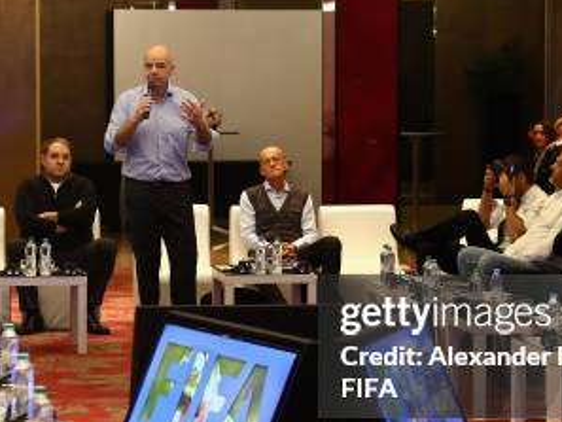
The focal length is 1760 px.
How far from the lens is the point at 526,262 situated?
9.72m

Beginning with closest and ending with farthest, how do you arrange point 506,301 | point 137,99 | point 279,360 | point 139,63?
1. point 279,360
2. point 506,301
3. point 137,99
4. point 139,63

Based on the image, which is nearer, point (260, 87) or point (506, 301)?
point (506, 301)

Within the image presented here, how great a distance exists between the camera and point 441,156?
19.8 meters

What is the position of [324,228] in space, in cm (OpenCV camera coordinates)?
(28, 11, 1132)

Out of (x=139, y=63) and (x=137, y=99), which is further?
(x=139, y=63)

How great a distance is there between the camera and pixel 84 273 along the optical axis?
10.2 metres

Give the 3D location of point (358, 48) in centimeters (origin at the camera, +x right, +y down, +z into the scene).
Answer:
(57, -119, 1296)

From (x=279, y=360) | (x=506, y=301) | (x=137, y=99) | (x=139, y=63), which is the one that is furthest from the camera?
(x=139, y=63)

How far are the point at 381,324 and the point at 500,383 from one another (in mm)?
3039

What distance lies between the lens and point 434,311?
8.50 m

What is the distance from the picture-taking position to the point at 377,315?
6.33 meters

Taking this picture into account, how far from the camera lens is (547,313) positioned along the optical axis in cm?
785

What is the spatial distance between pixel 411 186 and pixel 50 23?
439 cm

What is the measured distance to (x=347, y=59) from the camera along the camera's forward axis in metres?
13.0

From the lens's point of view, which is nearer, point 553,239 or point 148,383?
point 148,383

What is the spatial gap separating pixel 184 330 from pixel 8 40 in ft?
24.6

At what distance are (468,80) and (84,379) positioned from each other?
36.4 ft

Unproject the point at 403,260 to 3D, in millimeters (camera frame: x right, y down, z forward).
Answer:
(994, 398, 14320)

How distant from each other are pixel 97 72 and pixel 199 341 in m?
14.1

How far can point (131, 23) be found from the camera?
1776cm

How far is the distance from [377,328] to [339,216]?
17.7 feet

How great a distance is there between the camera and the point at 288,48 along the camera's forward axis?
1824cm
